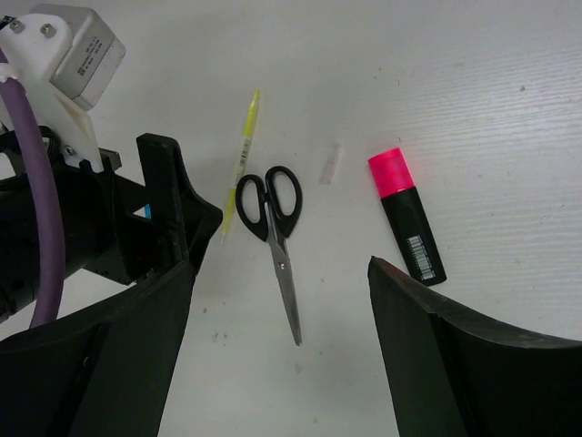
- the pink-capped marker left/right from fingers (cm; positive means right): +9.0
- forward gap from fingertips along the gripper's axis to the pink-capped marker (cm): 9.2
